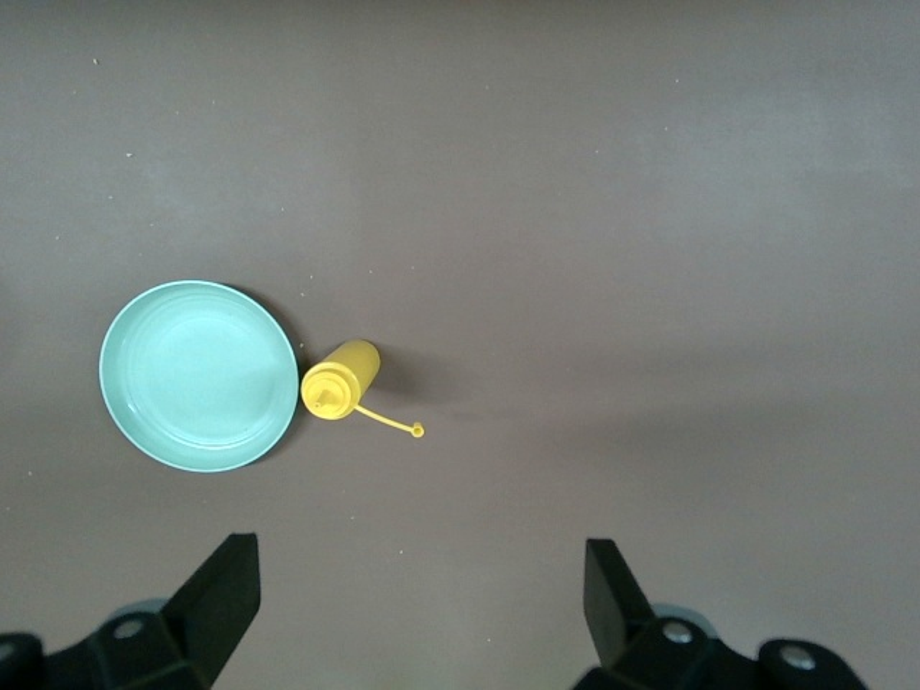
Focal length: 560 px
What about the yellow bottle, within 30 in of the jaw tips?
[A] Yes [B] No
A
